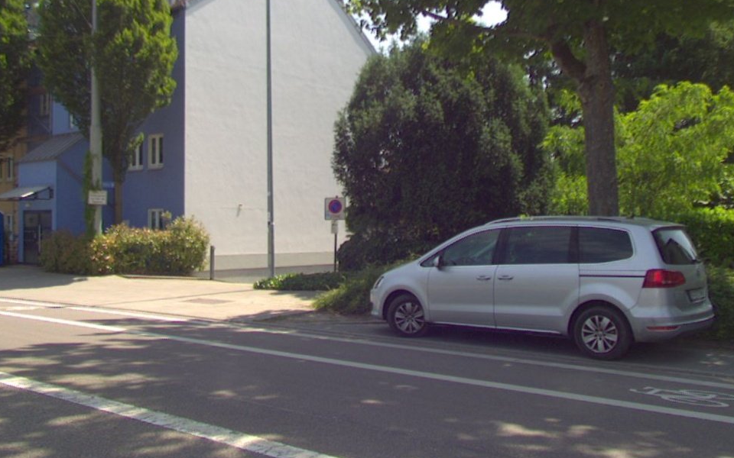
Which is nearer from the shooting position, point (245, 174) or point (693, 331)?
point (693, 331)

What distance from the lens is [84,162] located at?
2380cm

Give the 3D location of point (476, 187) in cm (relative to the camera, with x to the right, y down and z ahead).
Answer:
(251, -94, 1787)

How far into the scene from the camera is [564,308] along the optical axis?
31.8 feet

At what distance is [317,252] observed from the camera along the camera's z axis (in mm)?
32234

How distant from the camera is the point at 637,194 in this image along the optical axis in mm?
15862

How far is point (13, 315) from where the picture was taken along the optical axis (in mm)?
13452

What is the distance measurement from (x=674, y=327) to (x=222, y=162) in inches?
843

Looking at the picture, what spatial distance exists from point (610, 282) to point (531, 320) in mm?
1122

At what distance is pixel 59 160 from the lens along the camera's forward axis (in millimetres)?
27390

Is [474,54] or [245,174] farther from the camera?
[245,174]

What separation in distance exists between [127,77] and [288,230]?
9.98 m

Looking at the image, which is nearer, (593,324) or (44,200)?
(593,324)

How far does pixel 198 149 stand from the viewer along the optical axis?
88.9ft

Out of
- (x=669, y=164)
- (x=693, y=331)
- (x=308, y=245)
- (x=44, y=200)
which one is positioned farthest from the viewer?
(x=308, y=245)

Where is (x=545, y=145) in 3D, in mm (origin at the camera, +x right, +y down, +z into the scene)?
(4450, -2033, 19428)

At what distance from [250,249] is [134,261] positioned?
5.57 metres

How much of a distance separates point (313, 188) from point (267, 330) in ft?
66.7

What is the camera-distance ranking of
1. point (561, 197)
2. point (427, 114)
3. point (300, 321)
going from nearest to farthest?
point (300, 321)
point (427, 114)
point (561, 197)

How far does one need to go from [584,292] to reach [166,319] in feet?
24.6

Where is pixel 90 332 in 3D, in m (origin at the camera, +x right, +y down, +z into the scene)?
(-4.05, 1.48, 10.94)

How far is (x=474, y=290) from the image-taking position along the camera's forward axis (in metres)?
10.4

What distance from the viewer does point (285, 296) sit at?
56.4 feet
